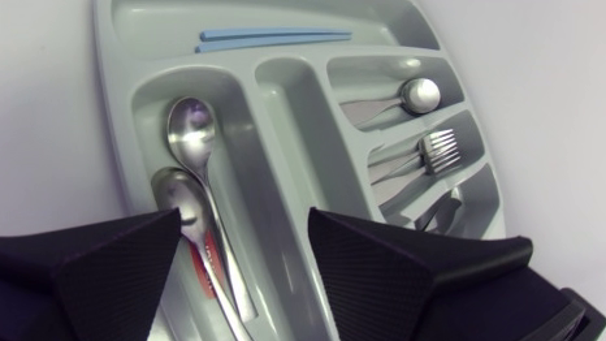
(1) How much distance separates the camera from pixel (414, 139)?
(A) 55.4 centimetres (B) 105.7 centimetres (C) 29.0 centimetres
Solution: C
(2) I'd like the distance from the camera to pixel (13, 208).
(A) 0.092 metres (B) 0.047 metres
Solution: A
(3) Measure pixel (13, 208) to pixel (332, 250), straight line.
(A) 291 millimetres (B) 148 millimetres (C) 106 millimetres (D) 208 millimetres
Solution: B
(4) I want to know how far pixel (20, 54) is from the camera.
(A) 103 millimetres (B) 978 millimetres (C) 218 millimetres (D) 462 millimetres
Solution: A
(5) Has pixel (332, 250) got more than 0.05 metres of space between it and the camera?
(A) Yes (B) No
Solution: A
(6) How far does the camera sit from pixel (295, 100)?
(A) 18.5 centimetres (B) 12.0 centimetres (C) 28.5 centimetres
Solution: A
